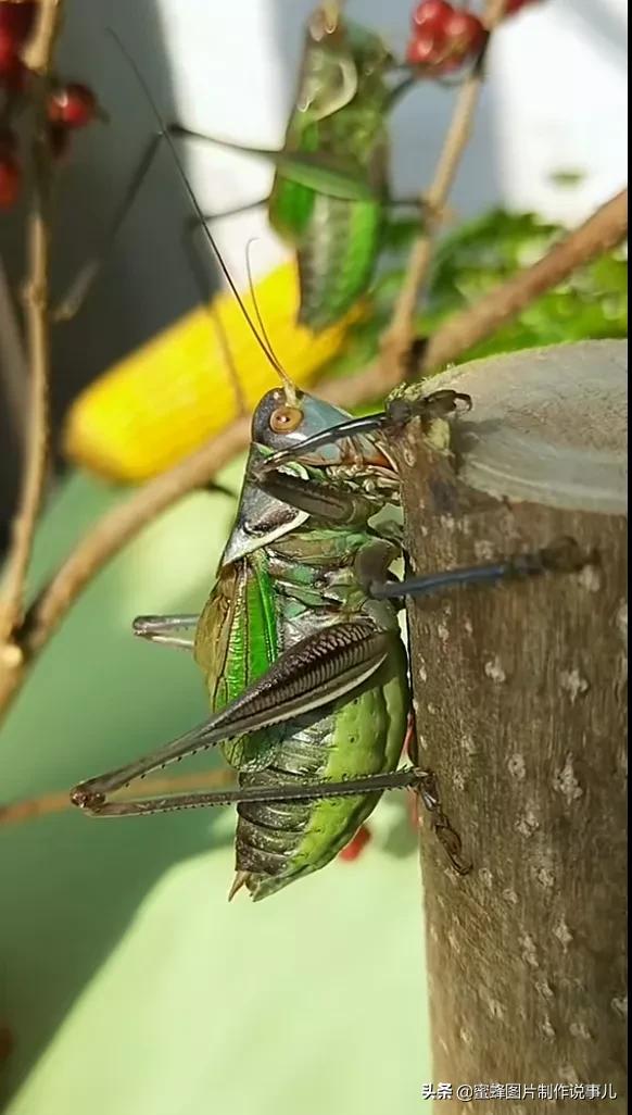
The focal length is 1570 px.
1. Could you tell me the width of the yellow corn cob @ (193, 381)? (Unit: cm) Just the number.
1.8
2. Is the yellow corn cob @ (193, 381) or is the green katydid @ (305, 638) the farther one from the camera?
yellow corn cob
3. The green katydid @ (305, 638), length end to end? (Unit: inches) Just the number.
2.4
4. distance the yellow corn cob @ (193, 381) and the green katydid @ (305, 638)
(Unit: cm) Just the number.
13.9
